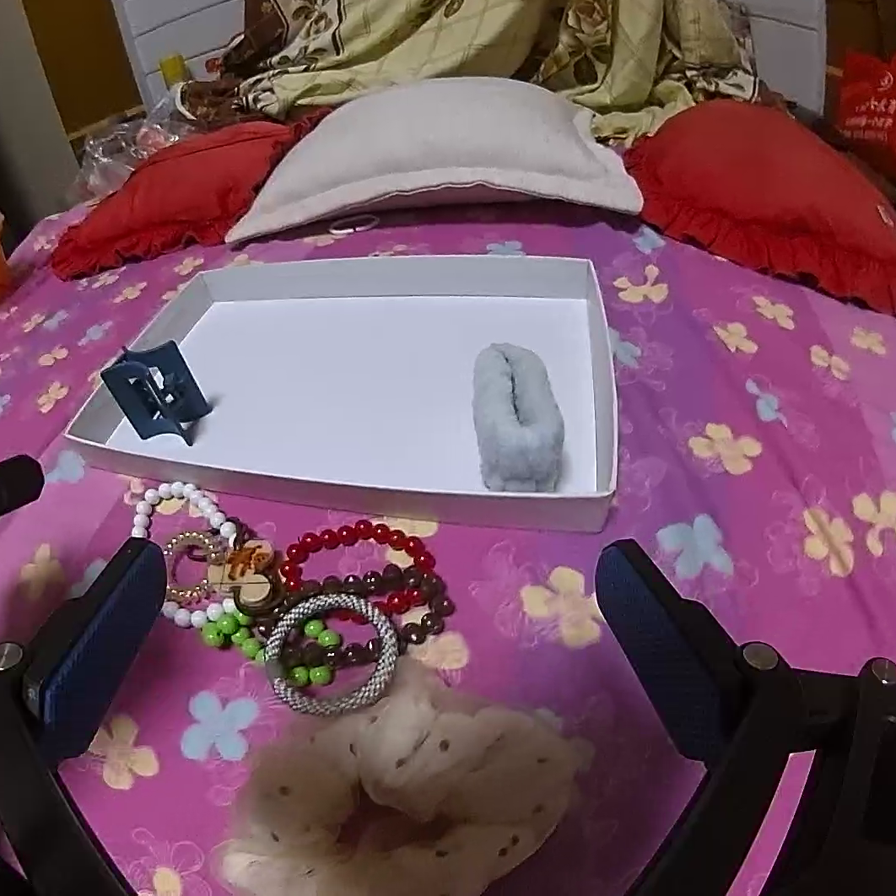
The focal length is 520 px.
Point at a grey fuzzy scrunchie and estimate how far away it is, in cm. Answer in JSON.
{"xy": [519, 419], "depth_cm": 24.4}
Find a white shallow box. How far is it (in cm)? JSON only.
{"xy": [601, 339], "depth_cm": 29.7}
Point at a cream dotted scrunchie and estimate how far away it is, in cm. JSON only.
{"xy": [412, 787], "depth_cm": 14.0}
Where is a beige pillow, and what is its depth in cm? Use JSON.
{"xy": [437, 154], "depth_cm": 46.4}
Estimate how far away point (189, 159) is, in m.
0.613
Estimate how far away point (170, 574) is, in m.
0.254
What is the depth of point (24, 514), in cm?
31.1
